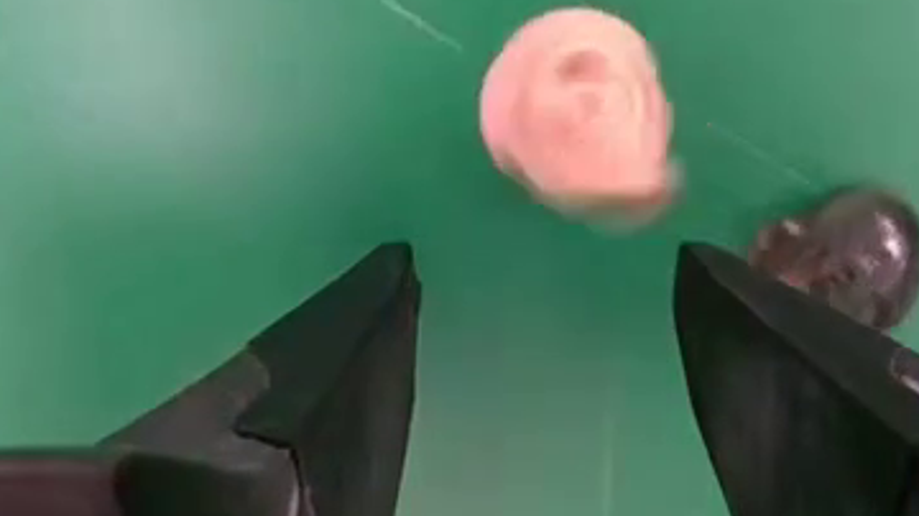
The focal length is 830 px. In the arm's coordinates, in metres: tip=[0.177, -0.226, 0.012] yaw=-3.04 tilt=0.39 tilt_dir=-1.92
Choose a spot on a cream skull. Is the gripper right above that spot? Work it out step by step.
Cream skull: pixel (578, 113)
Where the gripper would land: (525, 270)
Error right in the picture ≈ 0.006 m
Error up in the picture ≈ 0.023 m
Picture right, in the arm's axes = (cos(yaw), sin(yaw)) = (cos(-3.04), sin(-3.04)) = (-0.995, -0.101)
Picture up, in the arm's axes = (-sin(yaw), cos(yaw)) = (0.101, -0.995)
Move = error right · picture right + error up · picture up = 0.006 · (-0.995, -0.101) + 0.023 · (0.101, -0.995) = (-0.004, -0.023) m
New position = tip + move = (0.177, -0.226) + (-0.004, -0.023) = (0.173, -0.249) m
Length of the move = √((-0.004)² + (-0.023)²) = 0.023 m
Lined up (within 0.02 m)? 0.023 ≥ 0.02, so no
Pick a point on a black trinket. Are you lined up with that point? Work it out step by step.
Black trinket: pixel (841, 249)
Where the gripper would land: (525, 270)
Error right in the picture ≈ 0.044 m
Error up in the picture ≈ 0.004 m
Picture right, in the arm's axes = (cos(yaw), sin(yaw)) = (cos(-3.04), sin(-3.04)) = (-0.995, -0.101)
Picture up, in the arm's axes = (-sin(yaw), cos(yaw)) = (0.101, -0.995)
Move = error right · picture right + error up · picture up = 0.044 · (-0.995, -0.101) + 0.004 · (0.101, -0.995) = (-0.043, -0.008) m
New position = tip + move = (0.177, -0.226) + (-0.043, -0.008) = (0.134, -0.234) m
Length of the move = √((-0.043)² + (-0.008)²) = 0.044 m
Lined up (within 0.02 m)? 0.044 ≥ 0.02, so no
